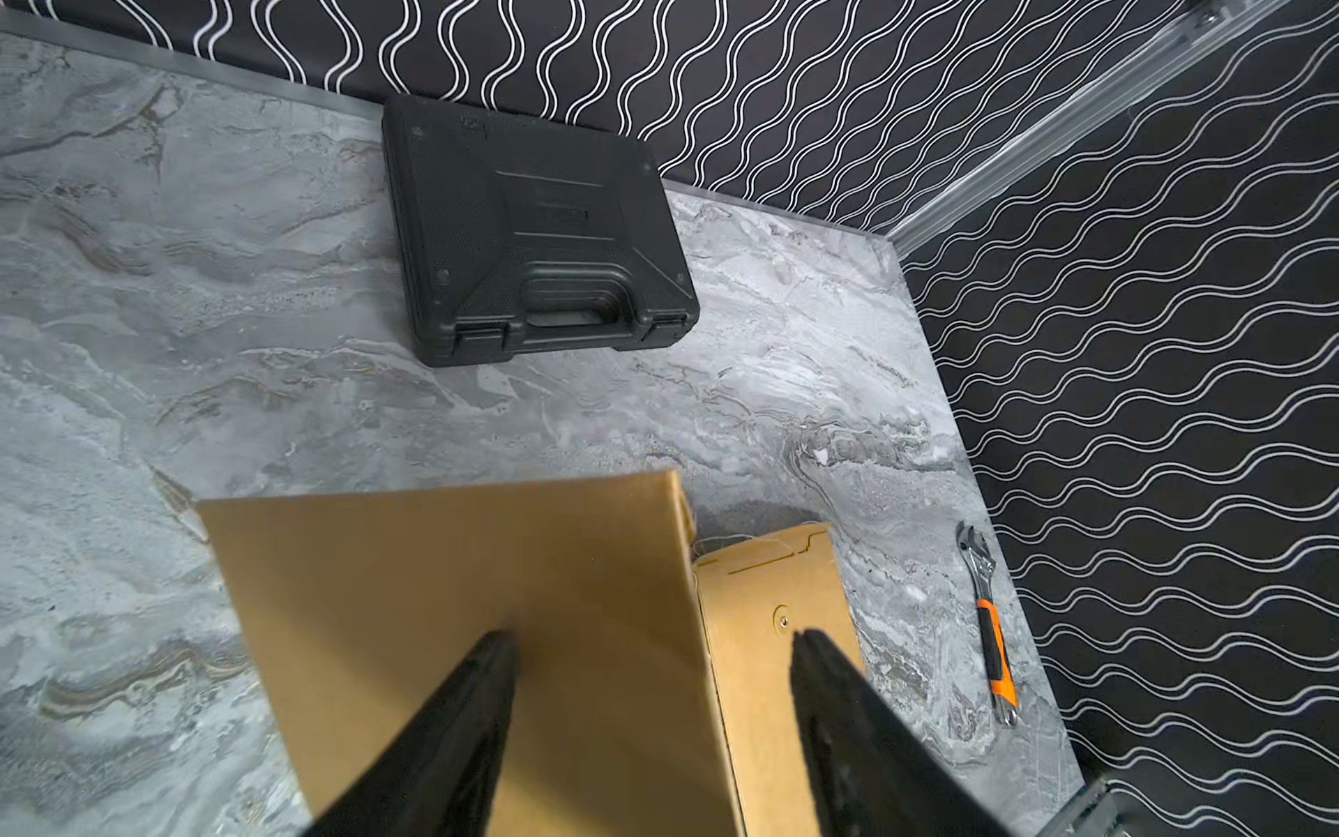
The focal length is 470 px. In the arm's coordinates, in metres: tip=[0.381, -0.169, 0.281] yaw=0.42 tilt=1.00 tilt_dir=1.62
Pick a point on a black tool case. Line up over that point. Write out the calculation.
Black tool case: at (541, 254)
Where the gripper would land: (660, 661)
Gap right in the picture ≈ 0.006 m (as if seen from straight overhead; perspective puts the point's pixel left of the landing spot)
Gap up in the picture ≈ 0.244 m
Picture right, in the arm's axes = (cos(yaw), sin(yaw)) = (cos(0.42), sin(0.42)) = (0.913, 0.408)
Picture up, in the arm's axes = (-sin(yaw), cos(yaw)) = (-0.408, 0.913)
Move = gap right × picture right + gap up × picture up = 0.006 × (0.913, 0.408) + 0.244 × (-0.408, 0.913) = (-0.094, 0.225) m
Goal = tip + move = (0.381, -0.169) + (-0.094, 0.225) = (0.287, 0.056) m
Distance to move = √((-0.094)² + 0.225²) = 0.244 m
Already lined up (within 0.02 m)? 0.244 ≥ 0.02, so no
